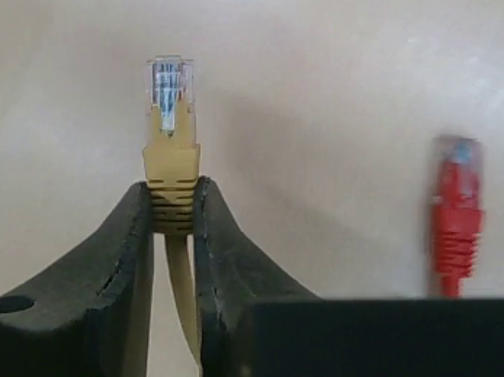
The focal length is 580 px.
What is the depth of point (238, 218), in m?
0.20
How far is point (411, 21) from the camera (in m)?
0.18
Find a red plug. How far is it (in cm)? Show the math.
Location: (456, 210)
Opposite edges: (433, 217), (482, 217)
Apparent size = 482 - 433 = 49 px
Physical size: about 1.5 cm
Distance from the camera = focal length * physical size / apparent size = 580 * 1.5 / 49 = 17.8 cm
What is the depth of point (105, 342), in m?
0.07
